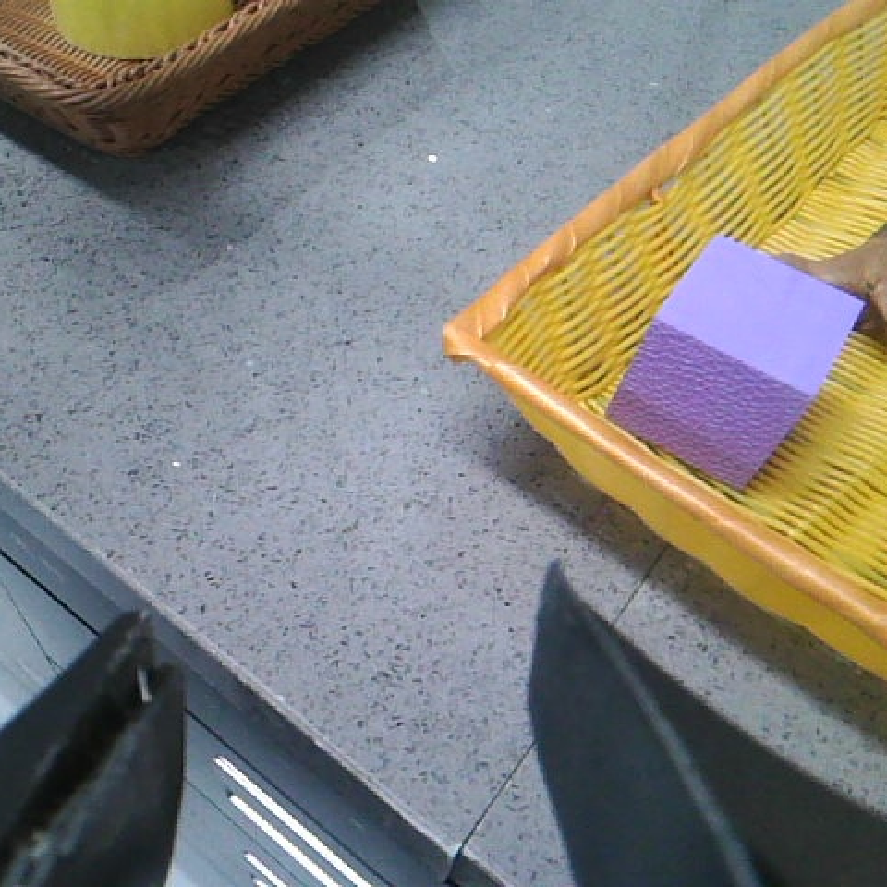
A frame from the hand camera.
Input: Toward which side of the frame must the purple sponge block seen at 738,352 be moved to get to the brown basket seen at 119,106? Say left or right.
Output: left
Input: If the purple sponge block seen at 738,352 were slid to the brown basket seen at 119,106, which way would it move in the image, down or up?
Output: up
